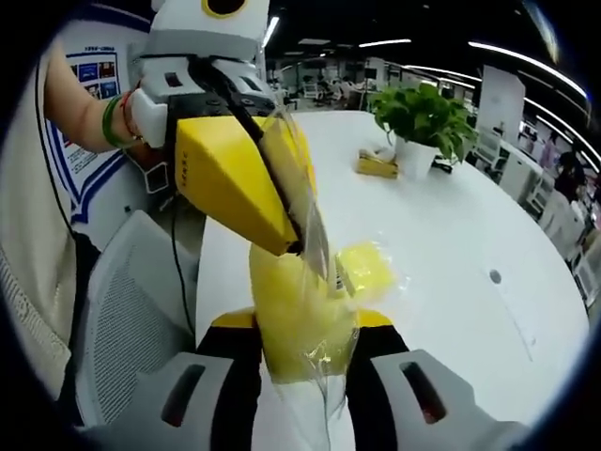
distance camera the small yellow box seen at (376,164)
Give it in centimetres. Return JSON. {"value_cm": 57.2}
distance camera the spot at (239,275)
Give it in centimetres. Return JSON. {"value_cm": 34.0}
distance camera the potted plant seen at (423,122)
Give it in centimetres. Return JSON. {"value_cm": 40.8}
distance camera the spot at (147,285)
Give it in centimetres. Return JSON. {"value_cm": 22.1}
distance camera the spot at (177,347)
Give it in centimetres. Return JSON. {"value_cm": 21.1}
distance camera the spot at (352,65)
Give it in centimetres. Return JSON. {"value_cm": 407.3}
